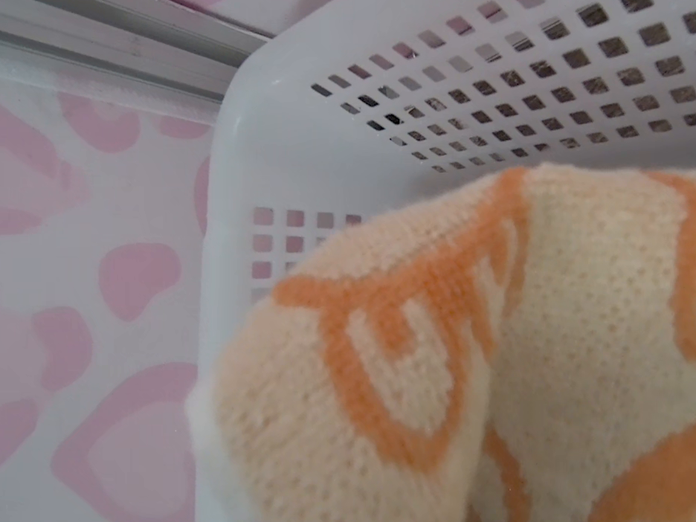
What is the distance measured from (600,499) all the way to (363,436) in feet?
0.180

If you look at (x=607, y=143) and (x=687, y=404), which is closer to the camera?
(x=687, y=404)

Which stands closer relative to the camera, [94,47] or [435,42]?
[435,42]

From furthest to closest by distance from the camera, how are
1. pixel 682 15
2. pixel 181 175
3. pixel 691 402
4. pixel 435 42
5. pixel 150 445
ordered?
1. pixel 181 175
2. pixel 150 445
3. pixel 435 42
4. pixel 682 15
5. pixel 691 402

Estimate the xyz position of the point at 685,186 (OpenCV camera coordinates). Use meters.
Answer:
(0.059, -0.012, 0.081)

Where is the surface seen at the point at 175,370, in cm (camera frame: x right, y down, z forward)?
(-8.0, 4.9, 25.1)

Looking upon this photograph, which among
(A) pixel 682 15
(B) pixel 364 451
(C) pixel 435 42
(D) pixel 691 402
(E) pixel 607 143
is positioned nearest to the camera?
(B) pixel 364 451

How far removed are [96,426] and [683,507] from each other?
0.220 metres

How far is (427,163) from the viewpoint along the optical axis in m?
0.218

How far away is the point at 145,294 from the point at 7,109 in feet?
0.292

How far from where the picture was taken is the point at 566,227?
0.079 meters

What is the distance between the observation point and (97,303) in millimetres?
234

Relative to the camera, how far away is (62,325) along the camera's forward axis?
0.225 metres

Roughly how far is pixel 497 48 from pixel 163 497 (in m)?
0.225

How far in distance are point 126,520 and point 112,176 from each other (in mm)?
142

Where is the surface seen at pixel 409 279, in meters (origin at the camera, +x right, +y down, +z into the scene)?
(0.009, 0.002, 0.070)

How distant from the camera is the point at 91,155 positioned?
0.240 meters

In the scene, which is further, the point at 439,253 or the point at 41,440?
the point at 41,440

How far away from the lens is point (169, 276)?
25.5 centimetres

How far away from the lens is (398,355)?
67 millimetres

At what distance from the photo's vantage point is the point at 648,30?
122 mm

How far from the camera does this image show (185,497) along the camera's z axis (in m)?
0.246

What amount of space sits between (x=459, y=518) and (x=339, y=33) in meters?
0.133
